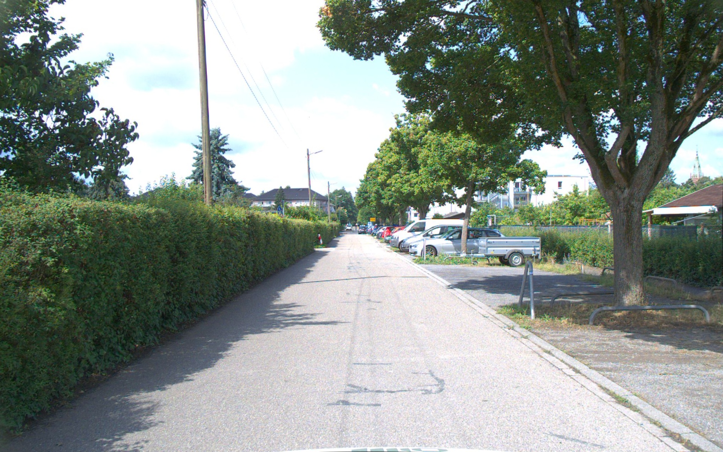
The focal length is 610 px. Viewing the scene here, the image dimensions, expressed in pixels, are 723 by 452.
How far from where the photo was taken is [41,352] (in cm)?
489

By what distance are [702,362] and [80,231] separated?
6.70 metres

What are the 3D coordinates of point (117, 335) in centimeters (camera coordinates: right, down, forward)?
(-273, 118, 665)

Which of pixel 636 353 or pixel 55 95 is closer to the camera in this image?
pixel 55 95

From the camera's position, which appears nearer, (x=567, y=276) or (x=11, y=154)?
(x=11, y=154)

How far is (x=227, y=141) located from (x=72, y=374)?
70.5 metres

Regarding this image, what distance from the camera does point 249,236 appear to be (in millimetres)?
14474

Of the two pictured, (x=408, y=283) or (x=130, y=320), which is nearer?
(x=130, y=320)

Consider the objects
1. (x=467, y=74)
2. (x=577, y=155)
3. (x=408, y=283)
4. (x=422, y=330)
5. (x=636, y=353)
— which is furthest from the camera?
(x=408, y=283)

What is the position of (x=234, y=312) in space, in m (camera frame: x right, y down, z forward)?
(-2.27, 1.45, 10.33)

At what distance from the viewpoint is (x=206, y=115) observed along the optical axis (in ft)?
44.0

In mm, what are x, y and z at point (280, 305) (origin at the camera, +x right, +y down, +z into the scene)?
(-1606, 1458, 11209)

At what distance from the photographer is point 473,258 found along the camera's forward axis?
2388cm

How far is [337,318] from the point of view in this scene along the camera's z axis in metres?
9.87

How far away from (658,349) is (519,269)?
13.5 meters

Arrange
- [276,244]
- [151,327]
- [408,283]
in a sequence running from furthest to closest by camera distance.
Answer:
[276,244] → [408,283] → [151,327]

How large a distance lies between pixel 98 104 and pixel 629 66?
304 inches

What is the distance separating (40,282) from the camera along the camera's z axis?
189 inches

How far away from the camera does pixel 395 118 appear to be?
41.2 metres

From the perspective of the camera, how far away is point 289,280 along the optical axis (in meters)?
16.3

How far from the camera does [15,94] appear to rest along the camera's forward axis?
6551 mm

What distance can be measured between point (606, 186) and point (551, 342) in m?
3.66

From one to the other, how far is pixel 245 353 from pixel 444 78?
9881mm
